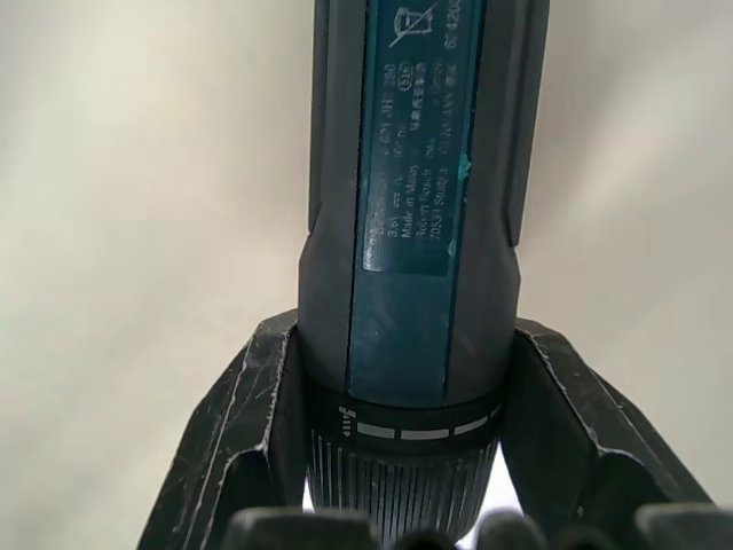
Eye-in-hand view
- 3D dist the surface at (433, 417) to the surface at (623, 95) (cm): 7.0
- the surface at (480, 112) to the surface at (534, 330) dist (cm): 4.1
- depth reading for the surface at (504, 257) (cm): 6.9
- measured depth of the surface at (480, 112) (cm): 6.2
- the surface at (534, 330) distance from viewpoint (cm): 8.2
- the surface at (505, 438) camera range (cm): 8.6
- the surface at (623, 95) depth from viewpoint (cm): 8.5
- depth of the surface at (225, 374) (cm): 6.9
